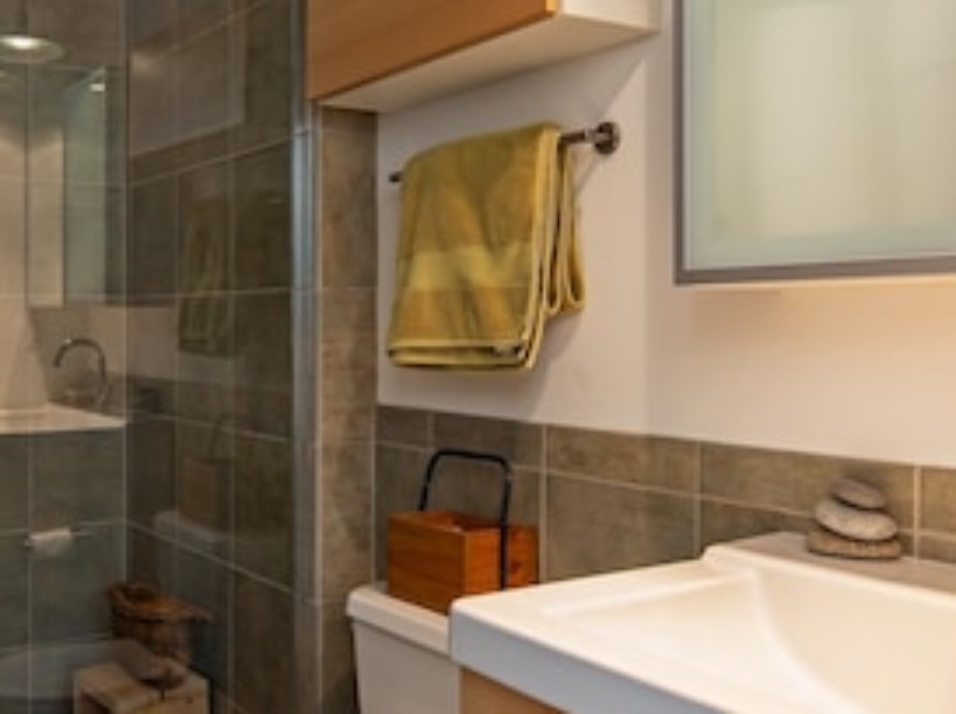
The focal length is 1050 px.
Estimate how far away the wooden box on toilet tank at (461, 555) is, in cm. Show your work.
Edges: (385, 563), (538, 563)
Physical span ≈ 26.0 cm
Span in the image = 538 - 385 = 153 px
Depth = focal length · physical span / span in the image = 1050 · 26.0 / 153 = 178.4 cm
